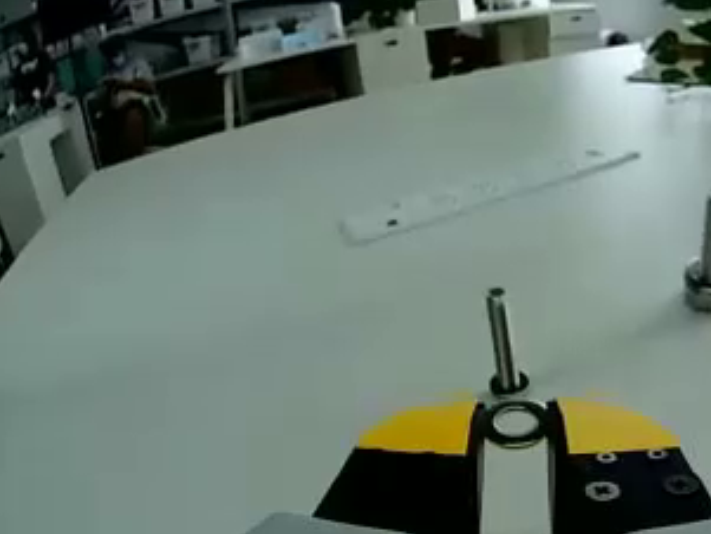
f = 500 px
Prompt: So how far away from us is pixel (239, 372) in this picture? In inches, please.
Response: Depth: 11.3 in.

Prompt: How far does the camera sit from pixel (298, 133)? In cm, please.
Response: Close to 77.3 cm.

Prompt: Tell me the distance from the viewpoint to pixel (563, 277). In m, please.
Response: Approximately 0.285 m.

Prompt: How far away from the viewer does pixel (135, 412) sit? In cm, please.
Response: Depth: 27.2 cm.

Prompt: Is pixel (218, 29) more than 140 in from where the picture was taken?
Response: yes

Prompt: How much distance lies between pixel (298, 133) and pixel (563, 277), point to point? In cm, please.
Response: Roughly 57.7 cm.

